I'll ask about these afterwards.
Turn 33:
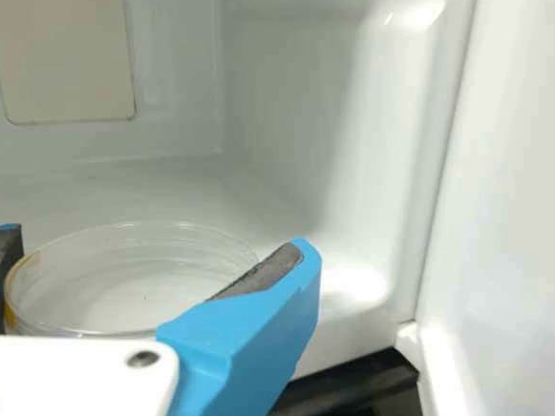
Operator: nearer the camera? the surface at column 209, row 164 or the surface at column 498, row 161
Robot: Looking at the surface at column 209, row 164 and the surface at column 498, row 161, the camera sits closer to the surface at column 498, row 161.
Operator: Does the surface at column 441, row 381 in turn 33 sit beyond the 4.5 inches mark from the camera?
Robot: Yes.
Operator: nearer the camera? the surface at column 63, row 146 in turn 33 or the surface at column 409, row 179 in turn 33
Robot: Between the surface at column 63, row 146 in turn 33 and the surface at column 409, row 179 in turn 33, the lens is nearest to the surface at column 409, row 179 in turn 33.
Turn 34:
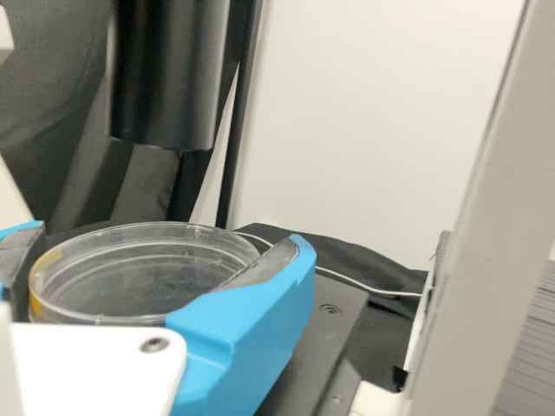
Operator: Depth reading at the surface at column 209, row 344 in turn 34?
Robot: The surface at column 209, row 344 in turn 34 is at a depth of 3 inches.
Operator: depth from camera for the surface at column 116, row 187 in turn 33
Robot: The distance from the camera to the surface at column 116, row 187 in turn 33 comes out to 14 inches.
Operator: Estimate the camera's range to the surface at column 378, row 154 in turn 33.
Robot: The depth of the surface at column 378, row 154 in turn 33 is 8 inches.
